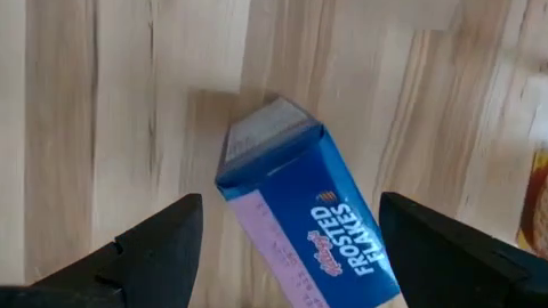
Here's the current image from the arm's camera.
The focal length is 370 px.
The counter at column 59, row 110 has a depth from the camera of 22.7 cm.
Seen from the camera, the spot at column 323, row 29 lies at a depth of 23.2 cm.
Seen from the camera, the spot at column 140, row 186 lies at a depth of 24.4 cm.
The depth of the spot at column 188, row 203 is 9.7 cm.
